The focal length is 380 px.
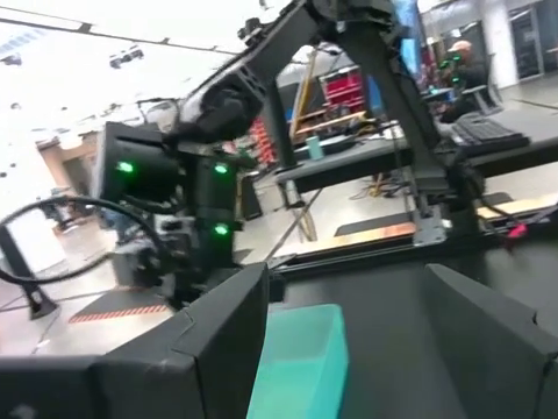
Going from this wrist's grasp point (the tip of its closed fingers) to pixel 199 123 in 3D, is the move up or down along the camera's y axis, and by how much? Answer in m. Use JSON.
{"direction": "up", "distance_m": 0.098}

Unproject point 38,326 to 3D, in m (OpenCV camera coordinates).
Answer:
(-2.031, 0.995, 3.365)

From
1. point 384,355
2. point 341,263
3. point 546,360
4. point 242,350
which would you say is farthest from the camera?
point 341,263

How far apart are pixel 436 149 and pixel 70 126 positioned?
4920 mm

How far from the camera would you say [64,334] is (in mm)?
3029

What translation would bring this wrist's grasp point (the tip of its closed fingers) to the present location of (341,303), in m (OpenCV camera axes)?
(0.074, 0.120, 0.450)

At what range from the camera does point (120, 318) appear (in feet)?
9.73

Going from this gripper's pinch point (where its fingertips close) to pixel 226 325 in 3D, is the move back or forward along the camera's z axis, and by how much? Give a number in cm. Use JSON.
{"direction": "back", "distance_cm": 3.7}

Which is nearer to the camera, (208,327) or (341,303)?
(208,327)

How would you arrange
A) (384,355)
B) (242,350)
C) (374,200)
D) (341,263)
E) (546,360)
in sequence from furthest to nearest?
1. (374,200)
2. (341,263)
3. (384,355)
4. (242,350)
5. (546,360)

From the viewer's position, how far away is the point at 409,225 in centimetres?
74.4

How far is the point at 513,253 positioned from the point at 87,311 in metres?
3.52

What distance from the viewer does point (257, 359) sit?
0.09 m

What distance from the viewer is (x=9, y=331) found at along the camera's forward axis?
345.4 cm

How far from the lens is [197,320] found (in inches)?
2.81

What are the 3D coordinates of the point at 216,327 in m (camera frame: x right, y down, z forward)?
(-0.011, 0.021, 0.068)

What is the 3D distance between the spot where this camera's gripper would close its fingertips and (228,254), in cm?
25.9

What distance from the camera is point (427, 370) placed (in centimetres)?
37.2

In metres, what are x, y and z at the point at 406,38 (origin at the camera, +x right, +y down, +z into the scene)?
(0.165, -0.221, 0.474)

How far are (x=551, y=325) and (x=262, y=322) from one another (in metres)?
0.06

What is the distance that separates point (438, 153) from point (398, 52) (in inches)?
6.10

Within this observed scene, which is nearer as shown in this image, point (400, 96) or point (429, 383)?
point (429, 383)

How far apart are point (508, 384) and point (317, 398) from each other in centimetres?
28.6

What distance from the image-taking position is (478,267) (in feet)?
1.69

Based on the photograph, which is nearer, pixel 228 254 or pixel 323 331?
pixel 228 254

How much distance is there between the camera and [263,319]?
9.7 cm

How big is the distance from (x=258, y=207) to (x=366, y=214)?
54.28 inches
